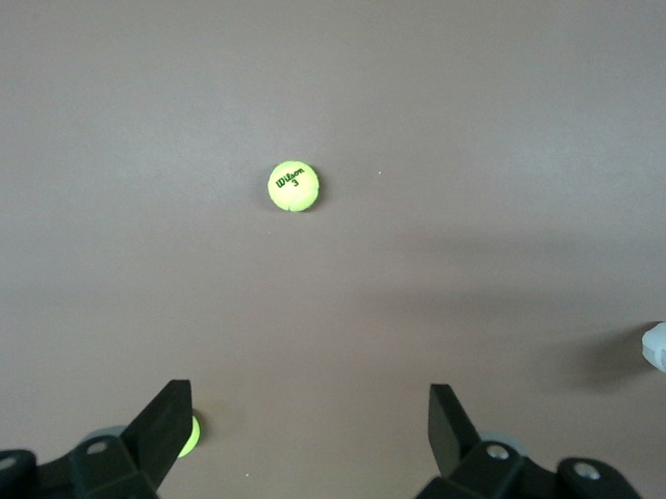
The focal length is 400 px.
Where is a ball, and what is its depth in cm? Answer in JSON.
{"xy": [292, 182], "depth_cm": 52.5}
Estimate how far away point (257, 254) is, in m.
0.603
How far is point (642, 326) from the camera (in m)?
0.605
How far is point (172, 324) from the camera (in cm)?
62.3
